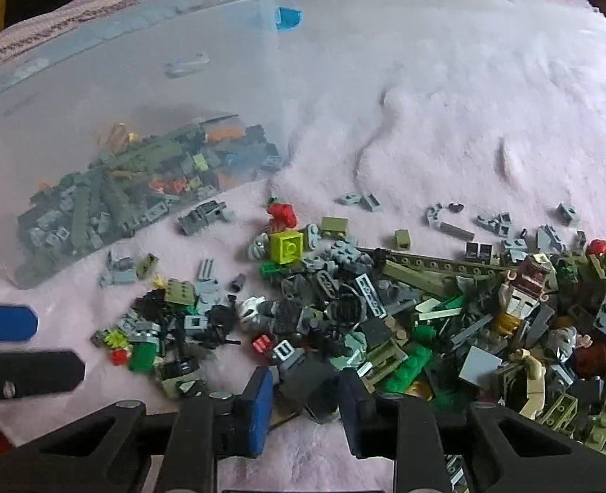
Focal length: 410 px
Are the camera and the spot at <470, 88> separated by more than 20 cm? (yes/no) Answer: Yes
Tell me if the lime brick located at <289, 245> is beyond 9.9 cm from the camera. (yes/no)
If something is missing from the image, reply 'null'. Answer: Yes
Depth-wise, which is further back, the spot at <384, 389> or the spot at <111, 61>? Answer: The spot at <111, 61>
